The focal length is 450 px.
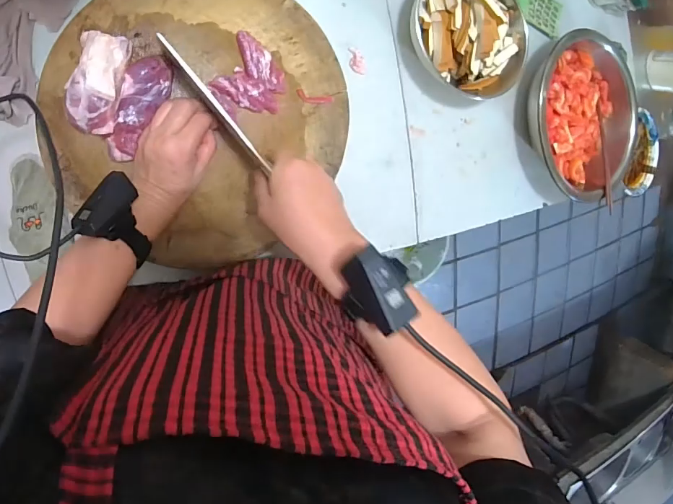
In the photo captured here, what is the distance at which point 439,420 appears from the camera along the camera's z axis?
370 mm

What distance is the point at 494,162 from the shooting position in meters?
0.668

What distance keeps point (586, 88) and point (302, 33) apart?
471 millimetres

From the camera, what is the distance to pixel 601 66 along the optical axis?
0.645m

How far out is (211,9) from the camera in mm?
434

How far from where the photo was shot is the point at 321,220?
39.5 cm

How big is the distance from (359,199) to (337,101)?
0.163 m

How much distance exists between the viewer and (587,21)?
679 mm

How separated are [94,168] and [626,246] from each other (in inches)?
100.61

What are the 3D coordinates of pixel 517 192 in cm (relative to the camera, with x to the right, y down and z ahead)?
(30.8, -9.0, 70.2)

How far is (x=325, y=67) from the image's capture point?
49.4cm

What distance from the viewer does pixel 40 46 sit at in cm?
42.8

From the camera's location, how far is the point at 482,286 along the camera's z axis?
68.49 inches

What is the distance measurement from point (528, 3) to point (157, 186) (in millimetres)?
657

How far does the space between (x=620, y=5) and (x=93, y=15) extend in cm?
90.9

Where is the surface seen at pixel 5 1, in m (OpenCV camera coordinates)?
(-0.407, -0.312, 0.375)

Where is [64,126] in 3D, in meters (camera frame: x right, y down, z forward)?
(-0.309, -0.141, 0.425)
